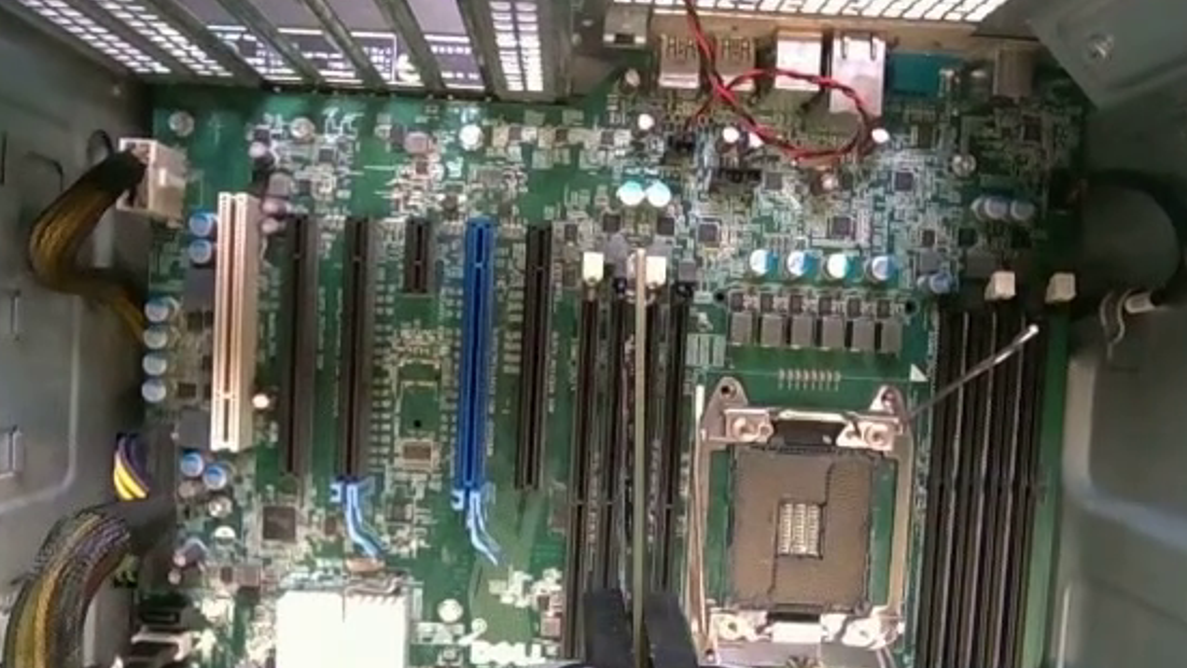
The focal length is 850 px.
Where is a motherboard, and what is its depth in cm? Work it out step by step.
Location: (492, 363)
Edges: (147, 403), (1062, 371)
Apparent size = √((1062 − 147)² + (403 − 371)²) = 916 px
True size ≈ 31.8 cm
Depth = focal length × true size / apparent size = 850 × 31.8 / 916 = 29.5 cm
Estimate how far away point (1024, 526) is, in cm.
29.5
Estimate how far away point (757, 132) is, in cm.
28.8
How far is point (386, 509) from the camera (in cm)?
29.5
